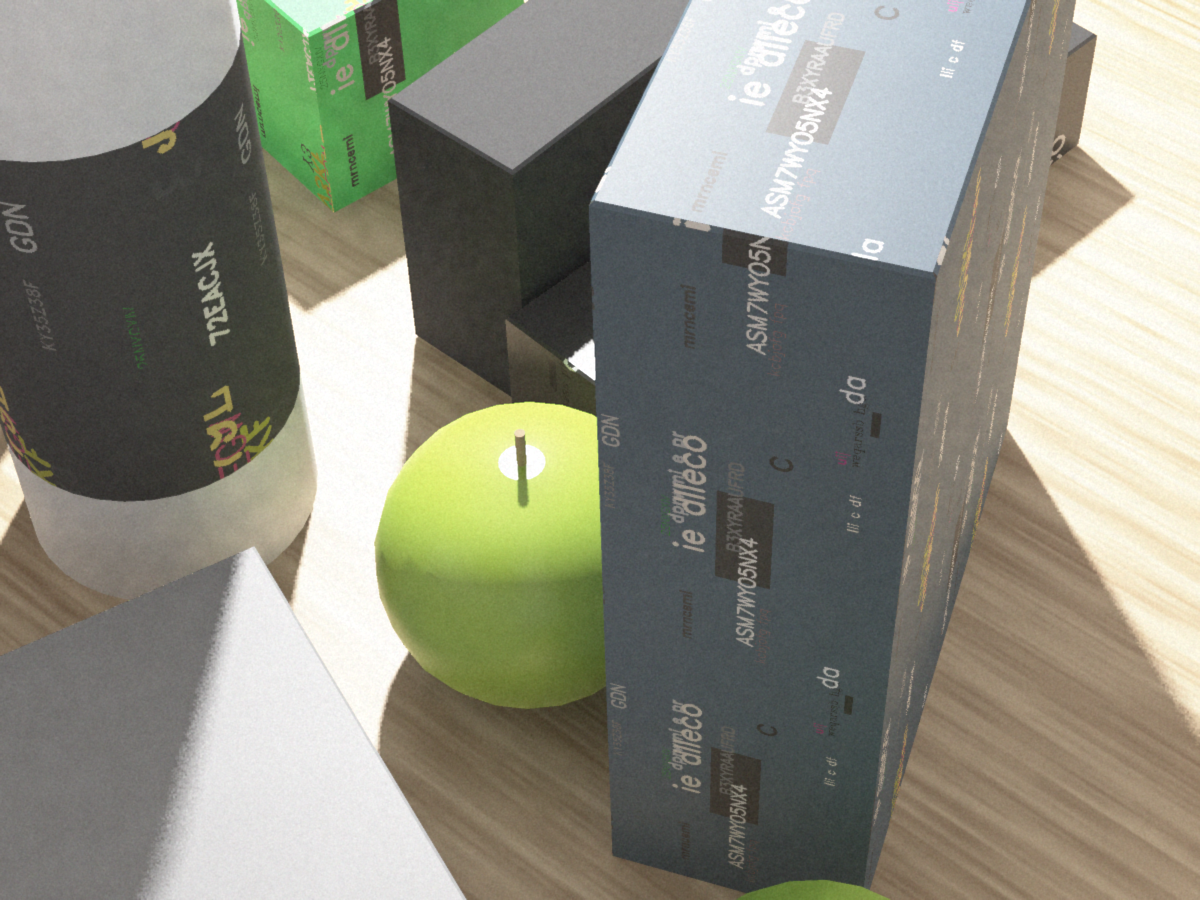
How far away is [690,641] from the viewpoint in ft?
1.560

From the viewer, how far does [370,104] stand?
0.677 metres

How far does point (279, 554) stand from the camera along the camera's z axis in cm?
61.1

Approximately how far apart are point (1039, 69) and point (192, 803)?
0.761 feet

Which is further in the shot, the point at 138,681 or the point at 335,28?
the point at 335,28

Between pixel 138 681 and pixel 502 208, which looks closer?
pixel 138 681

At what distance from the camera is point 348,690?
1.910 ft

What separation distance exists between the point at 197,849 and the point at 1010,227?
0.702 feet

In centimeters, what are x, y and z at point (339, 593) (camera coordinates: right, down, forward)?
(-6.7, 3.7, 60.2)

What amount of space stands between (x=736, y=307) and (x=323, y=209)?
318 mm

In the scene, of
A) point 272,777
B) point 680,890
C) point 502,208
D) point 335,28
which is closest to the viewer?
point 272,777

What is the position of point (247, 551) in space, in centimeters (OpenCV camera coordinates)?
(-8.1, 2.3, 54.1)

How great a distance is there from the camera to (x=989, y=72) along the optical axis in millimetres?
412

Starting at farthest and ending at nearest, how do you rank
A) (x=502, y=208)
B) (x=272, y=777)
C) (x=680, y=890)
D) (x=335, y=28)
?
(x=335, y=28), (x=502, y=208), (x=680, y=890), (x=272, y=777)

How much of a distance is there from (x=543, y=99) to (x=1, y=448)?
0.581 feet

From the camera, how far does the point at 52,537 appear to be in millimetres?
598

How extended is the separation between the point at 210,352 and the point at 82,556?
8.1 centimetres

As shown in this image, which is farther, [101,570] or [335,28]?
[335,28]

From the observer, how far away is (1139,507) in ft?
2.017

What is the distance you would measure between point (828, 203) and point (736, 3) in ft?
0.180

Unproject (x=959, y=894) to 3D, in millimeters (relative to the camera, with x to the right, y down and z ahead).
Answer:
(83, 102, 541)

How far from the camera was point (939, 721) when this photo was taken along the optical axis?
0.572m

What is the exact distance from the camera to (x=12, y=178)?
0.493 m
